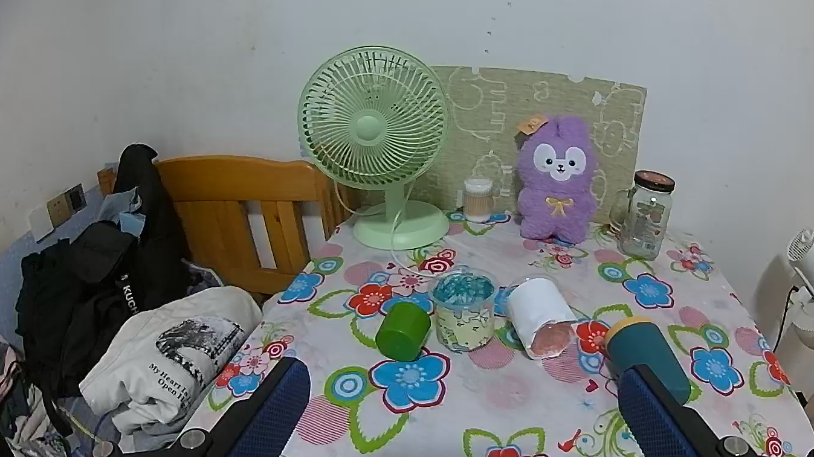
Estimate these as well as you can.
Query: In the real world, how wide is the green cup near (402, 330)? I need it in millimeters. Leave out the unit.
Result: 52
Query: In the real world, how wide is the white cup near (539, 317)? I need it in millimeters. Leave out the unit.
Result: 65
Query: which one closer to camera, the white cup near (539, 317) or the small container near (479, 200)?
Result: white cup
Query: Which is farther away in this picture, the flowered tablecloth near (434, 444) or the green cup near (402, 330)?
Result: green cup
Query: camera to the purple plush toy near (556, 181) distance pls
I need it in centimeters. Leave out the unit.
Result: 60.8
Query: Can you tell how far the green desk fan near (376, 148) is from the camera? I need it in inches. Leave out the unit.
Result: 19.4
